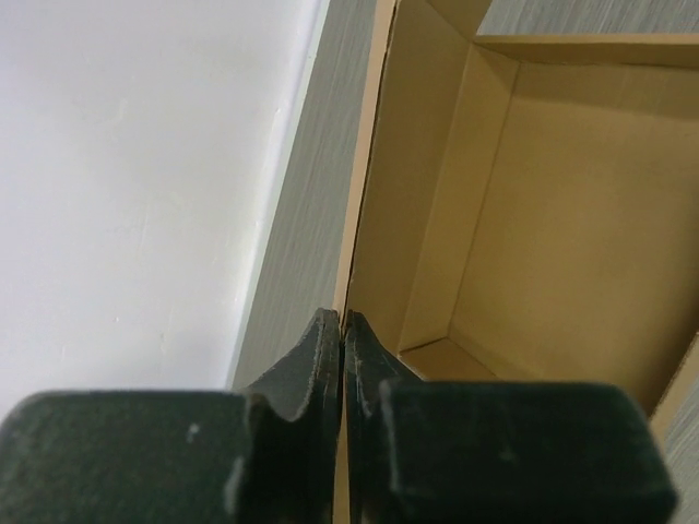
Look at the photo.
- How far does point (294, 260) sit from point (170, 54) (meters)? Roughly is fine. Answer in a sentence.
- A straight line from point (170, 54) to point (294, 260) would be 0.27 meters long.
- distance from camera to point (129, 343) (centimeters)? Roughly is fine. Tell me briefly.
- Along the camera's viewing axis, point (129, 343) is 56 centimeters out.
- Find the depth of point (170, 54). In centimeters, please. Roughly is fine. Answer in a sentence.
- Relative to the camera, point (170, 54) sits at a depth of 43 centimeters.
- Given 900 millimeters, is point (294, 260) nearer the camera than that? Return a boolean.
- True
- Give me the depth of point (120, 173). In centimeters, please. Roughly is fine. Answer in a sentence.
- From where the picture was taken, point (120, 173) is about 45 centimeters away.
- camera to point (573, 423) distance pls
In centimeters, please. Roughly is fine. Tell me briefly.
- The depth of point (573, 423) is 3 centimeters.
